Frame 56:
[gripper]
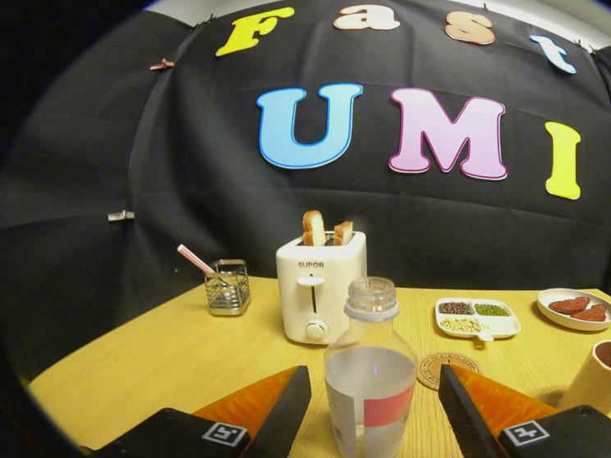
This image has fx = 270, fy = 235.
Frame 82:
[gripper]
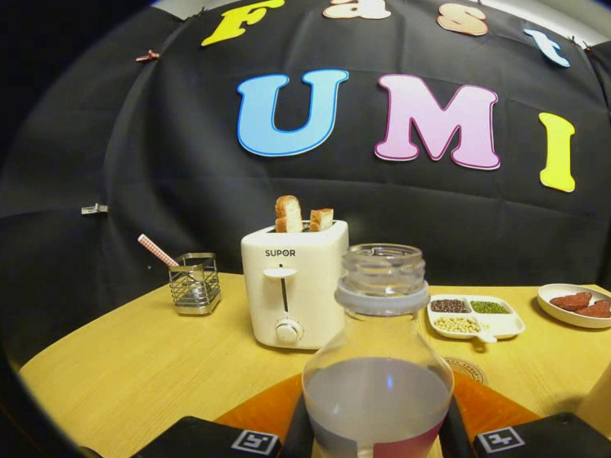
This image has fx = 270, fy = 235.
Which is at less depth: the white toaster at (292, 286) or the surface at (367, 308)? the surface at (367, 308)
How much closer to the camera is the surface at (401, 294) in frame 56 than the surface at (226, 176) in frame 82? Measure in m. 0.150 metres
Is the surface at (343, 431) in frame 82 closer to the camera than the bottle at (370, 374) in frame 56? yes
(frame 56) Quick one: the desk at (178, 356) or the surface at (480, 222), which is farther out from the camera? the surface at (480, 222)
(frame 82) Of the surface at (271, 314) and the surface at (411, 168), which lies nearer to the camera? the surface at (271, 314)
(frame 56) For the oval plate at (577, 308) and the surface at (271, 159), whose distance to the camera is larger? the surface at (271, 159)
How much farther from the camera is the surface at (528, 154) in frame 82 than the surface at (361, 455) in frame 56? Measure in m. 0.413 metres
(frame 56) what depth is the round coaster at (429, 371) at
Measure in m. about 0.253 metres
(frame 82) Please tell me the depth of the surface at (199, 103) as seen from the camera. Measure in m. about 0.686 metres
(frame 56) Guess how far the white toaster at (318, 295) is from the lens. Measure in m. about 0.330 metres
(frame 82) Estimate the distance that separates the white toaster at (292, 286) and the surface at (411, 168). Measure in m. about 0.486 metres
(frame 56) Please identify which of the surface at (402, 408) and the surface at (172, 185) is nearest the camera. the surface at (402, 408)
